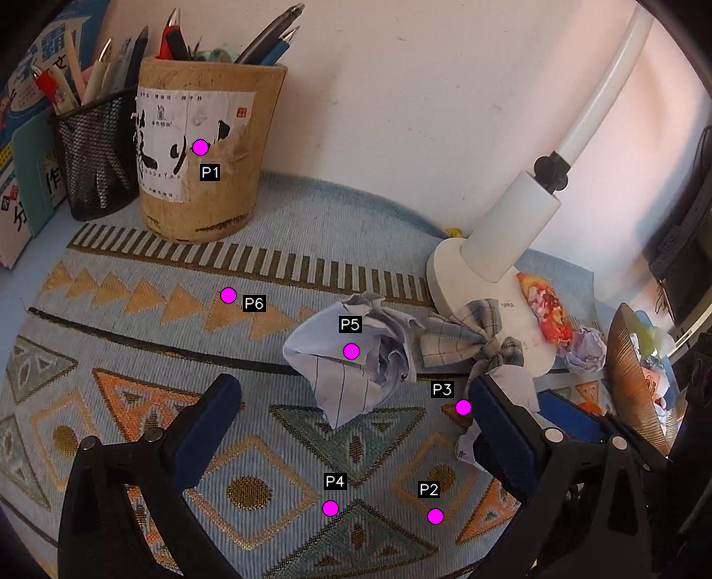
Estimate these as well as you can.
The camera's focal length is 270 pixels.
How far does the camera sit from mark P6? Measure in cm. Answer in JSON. {"estimate_cm": 15.2}
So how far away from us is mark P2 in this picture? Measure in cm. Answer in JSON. {"estimate_cm": 10.7}
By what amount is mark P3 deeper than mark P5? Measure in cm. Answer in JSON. {"estimate_cm": 4.1}
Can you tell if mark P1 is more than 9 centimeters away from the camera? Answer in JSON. {"estimate": true}
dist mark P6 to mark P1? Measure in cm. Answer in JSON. {"estimate_cm": 8.8}
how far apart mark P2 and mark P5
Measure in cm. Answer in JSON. {"estimate_cm": 10.5}
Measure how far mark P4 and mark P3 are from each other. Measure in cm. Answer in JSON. {"estimate_cm": 10.3}
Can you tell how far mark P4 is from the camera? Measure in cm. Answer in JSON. {"estimate_cm": 9.8}
